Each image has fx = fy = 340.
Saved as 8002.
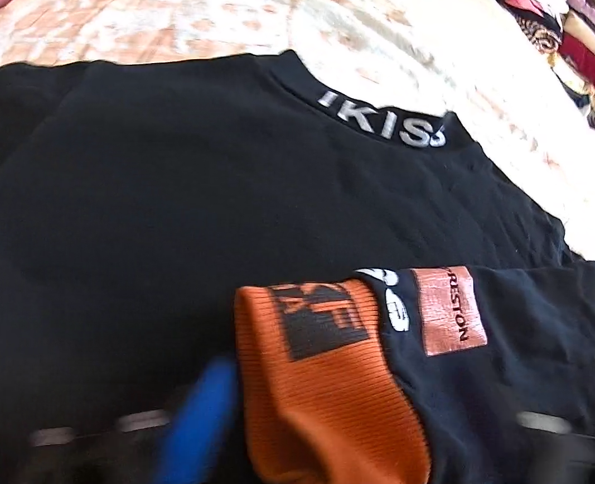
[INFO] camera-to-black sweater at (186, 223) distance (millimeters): 136
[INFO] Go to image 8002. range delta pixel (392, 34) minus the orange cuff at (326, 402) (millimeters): 219
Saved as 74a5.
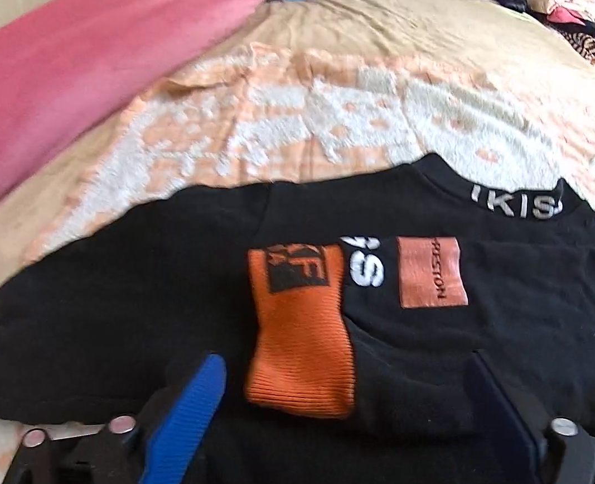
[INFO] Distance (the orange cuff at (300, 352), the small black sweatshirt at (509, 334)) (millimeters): 120
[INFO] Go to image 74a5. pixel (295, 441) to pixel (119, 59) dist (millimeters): 478
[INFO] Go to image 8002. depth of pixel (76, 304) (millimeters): 106
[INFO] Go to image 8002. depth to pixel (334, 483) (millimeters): 77
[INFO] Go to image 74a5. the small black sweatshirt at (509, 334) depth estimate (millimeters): 164
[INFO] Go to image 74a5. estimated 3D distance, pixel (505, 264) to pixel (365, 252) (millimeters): 94
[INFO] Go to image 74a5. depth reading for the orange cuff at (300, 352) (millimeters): 152
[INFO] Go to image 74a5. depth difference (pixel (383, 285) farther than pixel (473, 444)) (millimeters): 50
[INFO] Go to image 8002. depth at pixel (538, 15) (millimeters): 939
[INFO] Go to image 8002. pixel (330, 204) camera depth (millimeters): 161
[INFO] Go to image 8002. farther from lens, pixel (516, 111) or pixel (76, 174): pixel (516, 111)
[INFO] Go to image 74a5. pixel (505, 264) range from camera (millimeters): 188
